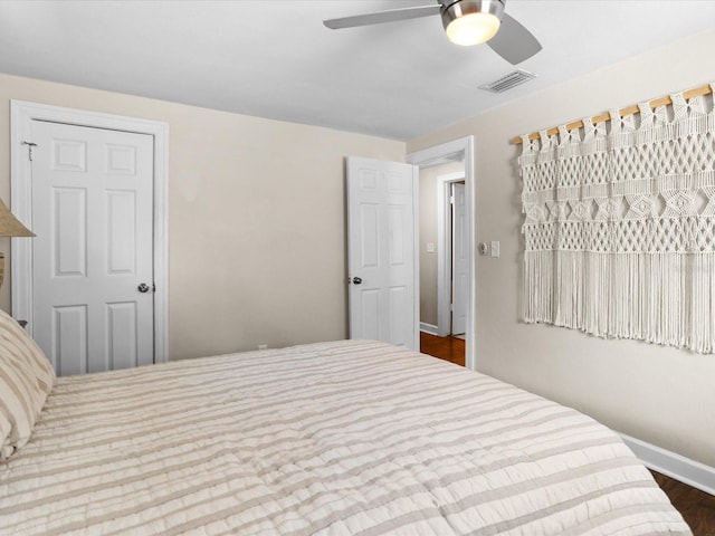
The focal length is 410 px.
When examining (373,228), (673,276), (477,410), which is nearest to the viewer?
(477,410)

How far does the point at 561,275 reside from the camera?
2691mm

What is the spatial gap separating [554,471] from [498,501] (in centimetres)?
21

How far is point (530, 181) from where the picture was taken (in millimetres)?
2869

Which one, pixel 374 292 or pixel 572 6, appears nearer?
pixel 572 6

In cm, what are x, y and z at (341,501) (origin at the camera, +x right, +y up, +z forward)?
(-3, -49, 85)

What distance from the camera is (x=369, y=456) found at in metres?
1.04

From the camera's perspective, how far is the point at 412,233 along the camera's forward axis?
4.02 metres

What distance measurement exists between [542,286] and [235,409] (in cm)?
225

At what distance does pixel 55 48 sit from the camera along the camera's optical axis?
7.24ft

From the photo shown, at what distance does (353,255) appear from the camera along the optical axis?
368 centimetres

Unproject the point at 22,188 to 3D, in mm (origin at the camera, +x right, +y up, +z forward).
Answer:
(-2090, 499, 2570)

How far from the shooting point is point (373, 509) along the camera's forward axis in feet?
2.76

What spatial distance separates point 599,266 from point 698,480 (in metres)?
1.19

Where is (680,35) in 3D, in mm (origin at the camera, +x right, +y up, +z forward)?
(1649, 1188, 2098)

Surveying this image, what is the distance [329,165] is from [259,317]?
1.47m

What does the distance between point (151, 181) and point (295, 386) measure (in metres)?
2.15

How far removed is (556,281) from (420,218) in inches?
119

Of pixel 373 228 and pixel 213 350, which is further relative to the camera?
pixel 373 228

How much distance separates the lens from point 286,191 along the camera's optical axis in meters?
3.48

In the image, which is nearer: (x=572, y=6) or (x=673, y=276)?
(x=572, y=6)

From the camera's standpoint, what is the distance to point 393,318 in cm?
391

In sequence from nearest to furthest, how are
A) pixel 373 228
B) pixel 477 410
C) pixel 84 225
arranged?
pixel 477 410, pixel 84 225, pixel 373 228
